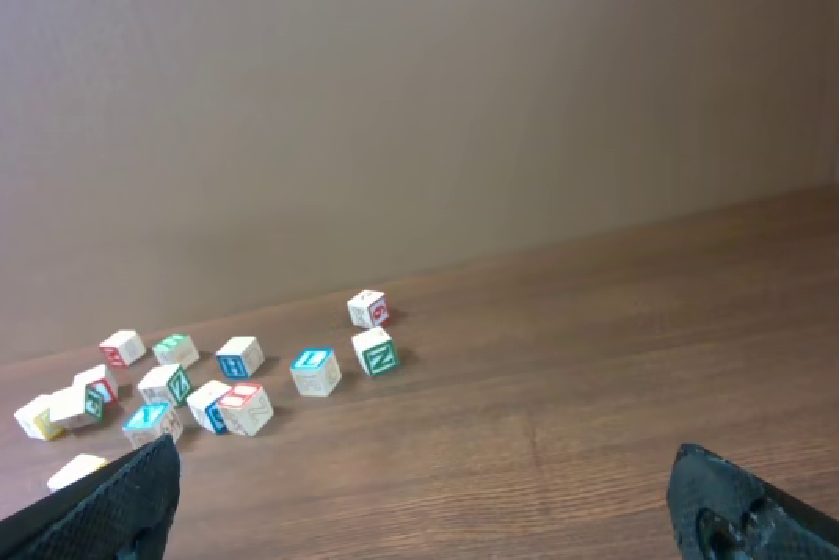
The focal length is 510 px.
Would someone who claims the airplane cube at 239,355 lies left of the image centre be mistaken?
no
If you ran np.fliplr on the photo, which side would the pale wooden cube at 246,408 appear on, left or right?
right
